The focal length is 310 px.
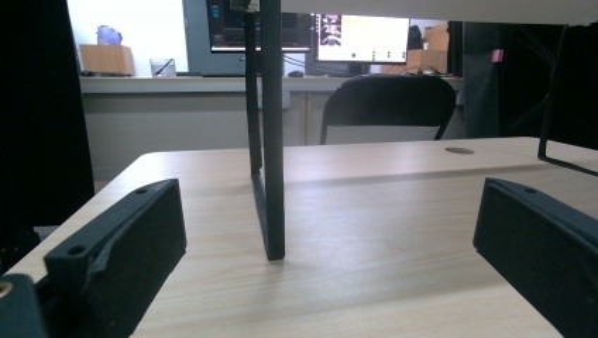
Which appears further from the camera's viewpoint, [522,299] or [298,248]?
[298,248]

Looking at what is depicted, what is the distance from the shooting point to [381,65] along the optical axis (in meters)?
1.989

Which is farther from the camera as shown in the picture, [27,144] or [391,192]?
[27,144]

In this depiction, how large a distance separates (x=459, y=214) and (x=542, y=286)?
0.861 ft

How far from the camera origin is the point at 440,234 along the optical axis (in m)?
0.267

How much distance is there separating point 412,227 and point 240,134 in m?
1.366

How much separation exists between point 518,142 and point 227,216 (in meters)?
0.612

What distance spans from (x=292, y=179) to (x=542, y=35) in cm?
153.3

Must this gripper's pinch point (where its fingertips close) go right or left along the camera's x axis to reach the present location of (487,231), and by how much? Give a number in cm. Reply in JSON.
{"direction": "right", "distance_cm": 4.2}

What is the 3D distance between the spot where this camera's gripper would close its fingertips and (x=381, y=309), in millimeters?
111

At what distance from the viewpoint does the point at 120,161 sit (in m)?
1.480

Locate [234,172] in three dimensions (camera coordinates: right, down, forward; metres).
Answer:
(-0.091, 0.005, 0.428)

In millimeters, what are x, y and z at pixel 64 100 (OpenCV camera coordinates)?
(-850, -247, 1094)

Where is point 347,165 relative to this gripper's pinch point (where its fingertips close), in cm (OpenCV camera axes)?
(6.3, -1.3, 34.9)

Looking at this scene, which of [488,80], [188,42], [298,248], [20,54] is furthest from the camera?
[188,42]

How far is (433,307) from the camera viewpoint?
0.605 ft

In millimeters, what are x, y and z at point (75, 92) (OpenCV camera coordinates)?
(-813, -279, 1099)

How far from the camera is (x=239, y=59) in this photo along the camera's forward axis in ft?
13.625

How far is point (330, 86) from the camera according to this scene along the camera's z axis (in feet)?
5.202

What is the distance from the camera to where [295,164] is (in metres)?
0.467

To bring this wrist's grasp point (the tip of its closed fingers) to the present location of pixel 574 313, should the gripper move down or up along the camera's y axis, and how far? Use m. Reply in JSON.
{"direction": "down", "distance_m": 0.021}

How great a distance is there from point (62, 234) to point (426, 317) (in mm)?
298

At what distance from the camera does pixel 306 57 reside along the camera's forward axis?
6.270ft

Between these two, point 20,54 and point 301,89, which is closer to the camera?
point 20,54

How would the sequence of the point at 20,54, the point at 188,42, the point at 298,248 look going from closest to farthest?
the point at 298,248, the point at 20,54, the point at 188,42

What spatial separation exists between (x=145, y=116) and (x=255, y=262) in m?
1.438

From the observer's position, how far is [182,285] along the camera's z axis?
0.203 meters
